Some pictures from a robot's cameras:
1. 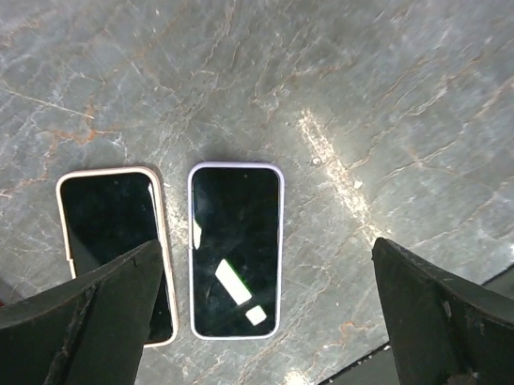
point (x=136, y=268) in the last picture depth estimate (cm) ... 12.2
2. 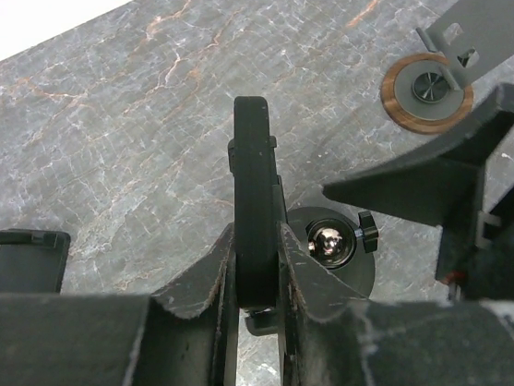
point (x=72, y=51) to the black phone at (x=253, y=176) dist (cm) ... 42.6
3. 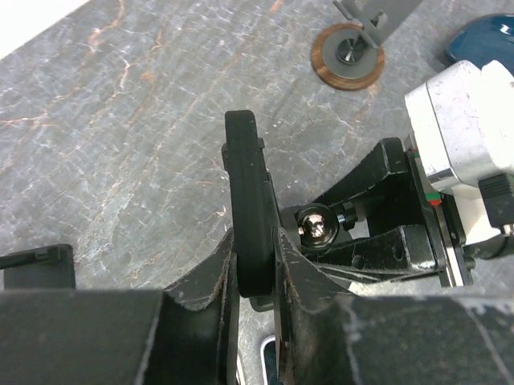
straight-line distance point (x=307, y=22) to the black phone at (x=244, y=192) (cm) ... 38.1
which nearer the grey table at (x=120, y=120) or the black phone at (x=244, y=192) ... black phone
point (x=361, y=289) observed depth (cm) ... 34.7
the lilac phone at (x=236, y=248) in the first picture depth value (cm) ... 29.9
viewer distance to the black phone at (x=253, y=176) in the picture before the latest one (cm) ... 11.3
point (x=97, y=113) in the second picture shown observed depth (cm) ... 41.0
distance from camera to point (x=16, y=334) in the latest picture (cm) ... 3.1
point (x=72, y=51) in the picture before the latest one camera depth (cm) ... 43.6
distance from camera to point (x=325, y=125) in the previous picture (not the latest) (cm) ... 38.1
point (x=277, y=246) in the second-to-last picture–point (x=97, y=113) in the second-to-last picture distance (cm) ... 36.4
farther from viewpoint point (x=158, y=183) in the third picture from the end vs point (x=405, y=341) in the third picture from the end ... point (x=158, y=183) in the third picture from the end
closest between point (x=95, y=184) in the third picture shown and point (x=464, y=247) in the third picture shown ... point (x=464, y=247) in the third picture shown
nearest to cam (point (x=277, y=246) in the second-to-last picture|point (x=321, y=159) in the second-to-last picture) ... point (x=277, y=246) in the second-to-last picture
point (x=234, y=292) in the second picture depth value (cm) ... 9.5
